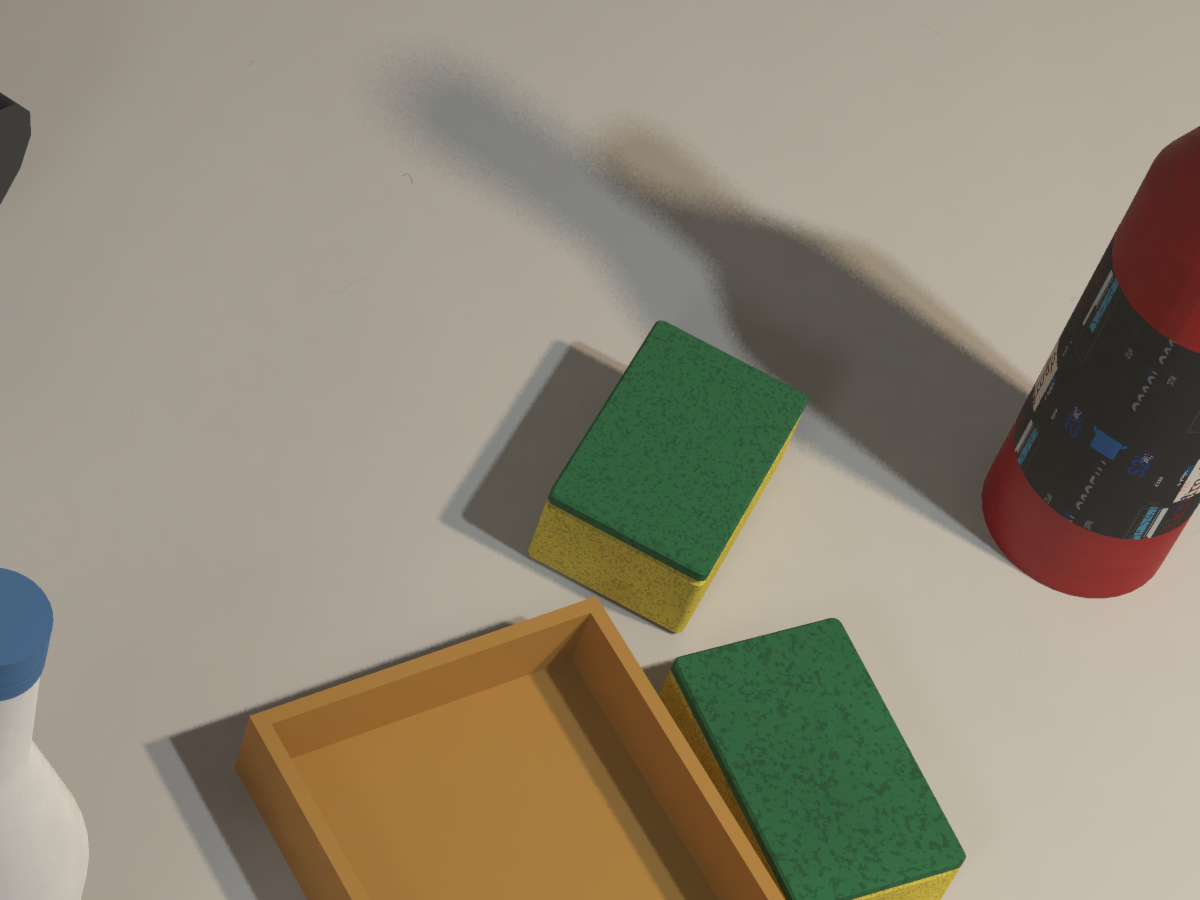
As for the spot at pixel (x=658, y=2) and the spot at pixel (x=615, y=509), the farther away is the spot at pixel (x=658, y=2).
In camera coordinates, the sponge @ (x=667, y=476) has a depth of 1.3 meters.
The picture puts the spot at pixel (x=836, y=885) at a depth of 1.3 meters.
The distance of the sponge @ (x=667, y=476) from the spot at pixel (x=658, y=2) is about 0.3 meters.
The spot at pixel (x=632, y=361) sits 1.4 meters from the camera.
